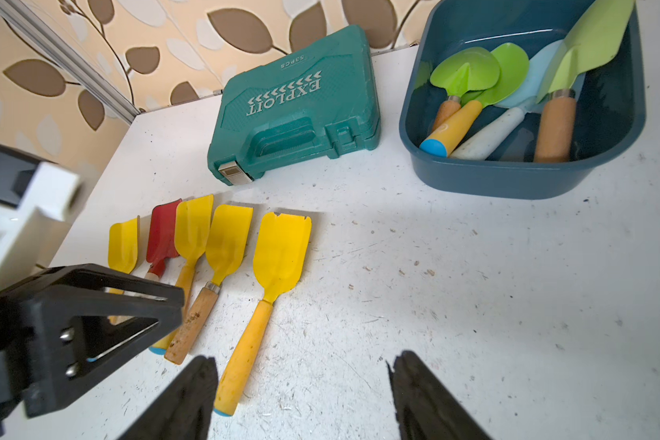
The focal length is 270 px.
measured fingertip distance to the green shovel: 33.9 cm
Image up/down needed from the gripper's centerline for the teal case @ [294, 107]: up
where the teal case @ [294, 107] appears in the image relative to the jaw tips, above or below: above
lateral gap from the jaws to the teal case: left by 0.8 cm
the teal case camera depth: 35.2 cm
